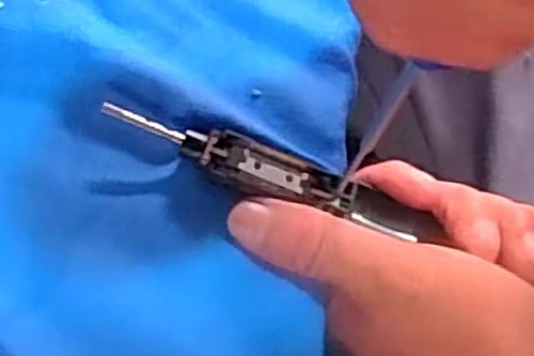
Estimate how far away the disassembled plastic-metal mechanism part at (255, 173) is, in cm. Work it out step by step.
Edge pixels: (101, 104), (448, 244)
Actual size ≈ 13.6 cm
Apparent size = √((448 - 101)² + (244 - 104)²) = 374 px
Focal length ≈ 810 px
Depth = focal length × actual size / apparent size = 810 × 13.6 / 374 = 29.5 cm
